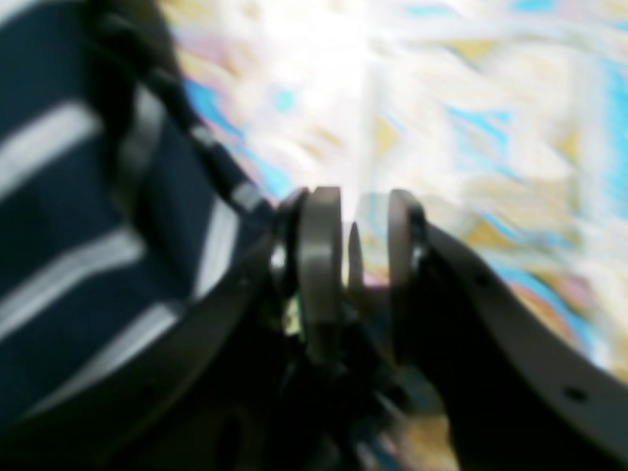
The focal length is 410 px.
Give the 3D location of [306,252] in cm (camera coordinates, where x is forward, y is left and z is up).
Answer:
(9.3, 0.1, -0.4)

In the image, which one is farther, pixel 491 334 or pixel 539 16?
pixel 539 16

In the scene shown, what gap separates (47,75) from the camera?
140 mm

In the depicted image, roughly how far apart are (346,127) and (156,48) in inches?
3.16

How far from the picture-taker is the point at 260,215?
141mm

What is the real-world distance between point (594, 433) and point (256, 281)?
63 mm

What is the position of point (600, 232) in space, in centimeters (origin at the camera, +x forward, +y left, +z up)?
(14.3, -10.6, 0.1)

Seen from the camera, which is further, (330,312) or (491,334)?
(330,312)

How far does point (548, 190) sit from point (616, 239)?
1.21 inches

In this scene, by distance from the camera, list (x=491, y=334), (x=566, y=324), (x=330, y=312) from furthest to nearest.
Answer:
(x=566, y=324), (x=330, y=312), (x=491, y=334)

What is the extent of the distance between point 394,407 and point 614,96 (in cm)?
14.2

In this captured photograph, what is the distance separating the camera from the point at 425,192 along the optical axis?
5.98 inches

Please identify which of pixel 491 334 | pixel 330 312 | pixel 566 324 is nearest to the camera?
pixel 491 334

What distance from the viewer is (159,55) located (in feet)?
0.552

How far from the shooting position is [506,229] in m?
0.147

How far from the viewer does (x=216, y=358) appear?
0.066 m

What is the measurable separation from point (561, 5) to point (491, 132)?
2.26 inches

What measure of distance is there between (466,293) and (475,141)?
0.095 meters

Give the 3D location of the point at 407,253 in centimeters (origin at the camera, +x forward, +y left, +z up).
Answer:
(9.3, -2.2, -0.4)

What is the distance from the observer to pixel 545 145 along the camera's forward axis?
0.147 meters

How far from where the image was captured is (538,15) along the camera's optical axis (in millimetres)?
151

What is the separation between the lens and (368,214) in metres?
0.154
